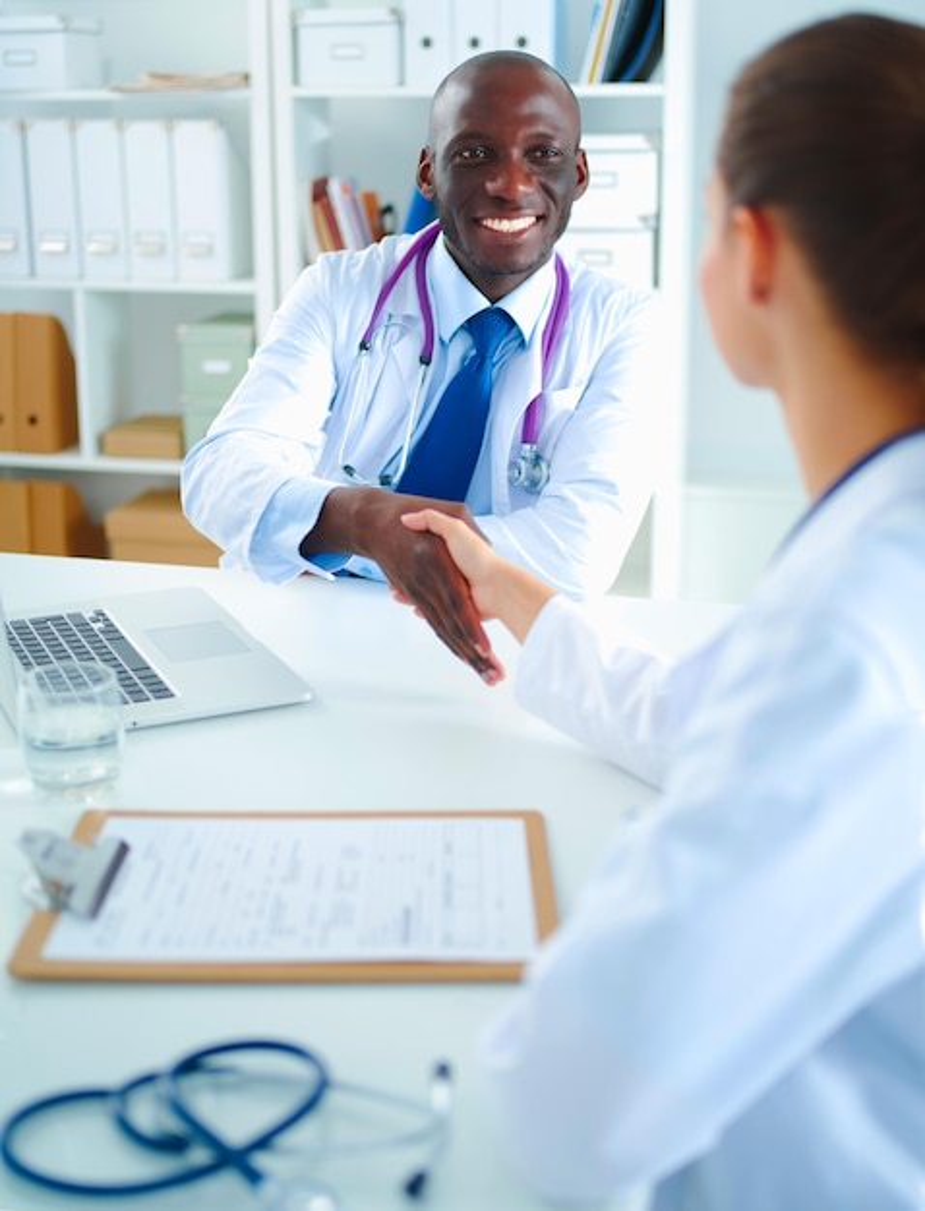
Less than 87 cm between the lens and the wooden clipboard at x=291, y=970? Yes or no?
no
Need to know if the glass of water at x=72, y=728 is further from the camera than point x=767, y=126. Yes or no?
yes
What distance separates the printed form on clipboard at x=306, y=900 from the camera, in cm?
roughly 135 cm
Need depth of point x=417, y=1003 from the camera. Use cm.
roughly 127 cm
